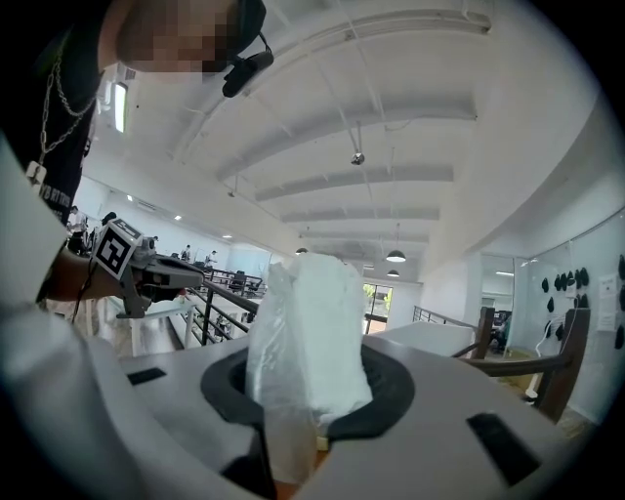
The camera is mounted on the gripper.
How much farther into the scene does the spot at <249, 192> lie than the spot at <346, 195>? 0.7 metres
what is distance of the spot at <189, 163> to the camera 3.0 metres
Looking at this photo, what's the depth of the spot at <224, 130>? 2.1 metres
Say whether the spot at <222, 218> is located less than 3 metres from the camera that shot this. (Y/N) N
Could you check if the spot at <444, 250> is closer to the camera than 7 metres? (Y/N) Y
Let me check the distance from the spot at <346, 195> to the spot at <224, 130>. 3.3 metres
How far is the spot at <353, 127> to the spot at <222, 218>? 4.6 metres
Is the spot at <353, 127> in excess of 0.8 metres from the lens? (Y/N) Y
